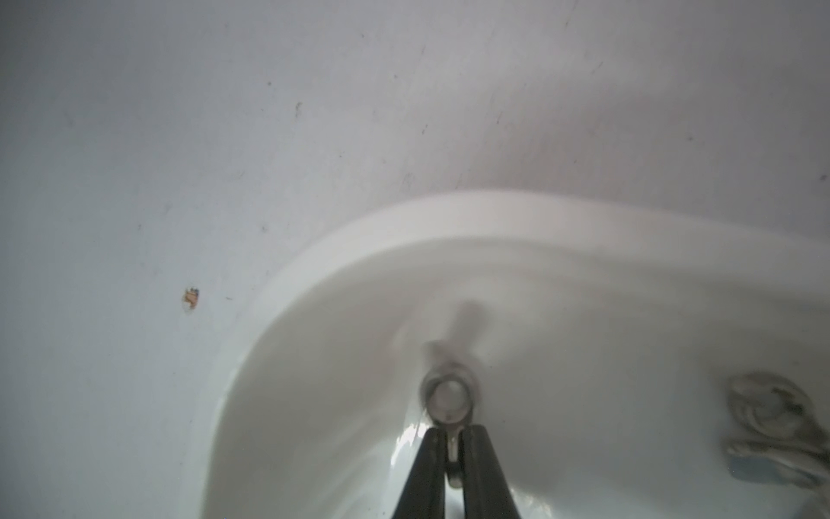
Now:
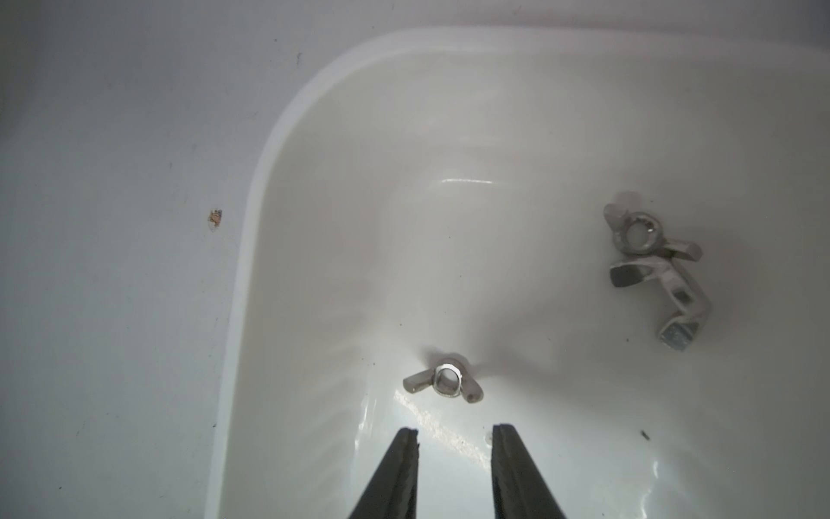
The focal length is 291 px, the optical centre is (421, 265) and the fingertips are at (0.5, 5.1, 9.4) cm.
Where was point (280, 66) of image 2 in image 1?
[275, 118]
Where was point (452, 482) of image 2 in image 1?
out of view
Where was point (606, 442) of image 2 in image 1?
out of view
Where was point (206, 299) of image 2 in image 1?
[178, 397]
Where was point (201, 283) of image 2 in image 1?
[172, 377]
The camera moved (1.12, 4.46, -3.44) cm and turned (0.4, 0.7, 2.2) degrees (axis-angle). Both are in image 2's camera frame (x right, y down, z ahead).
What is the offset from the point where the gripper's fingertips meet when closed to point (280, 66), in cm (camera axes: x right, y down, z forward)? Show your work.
Same point in image 1: (275, 118)
Lens distortion: small, but non-square pixels can throw off triangulation
Depth ≈ 15.4 cm
Right of the camera ≈ -7.5 cm
Down from the camera ≈ -9.9 cm
Offset = (right, down, depth) - fingertips = (-7.5, -9.9, 15.4) - (0.5, 5.1, 9.4) = (-8.0, -15.0, 6.0) cm
Between the fingers? no
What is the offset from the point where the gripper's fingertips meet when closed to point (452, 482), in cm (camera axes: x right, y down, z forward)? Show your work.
Same point in image 1: out of view, so can't triangulate
Depth ≈ 13.6 cm
Right of the camera ≈ 1.4 cm
Down from the camera ≈ 9.4 cm
Offset = (right, down, depth) - fingertips = (1.4, 9.4, 13.6) - (0.5, 5.1, 9.4) = (0.9, 4.3, 4.2) cm
Between the fingers? no
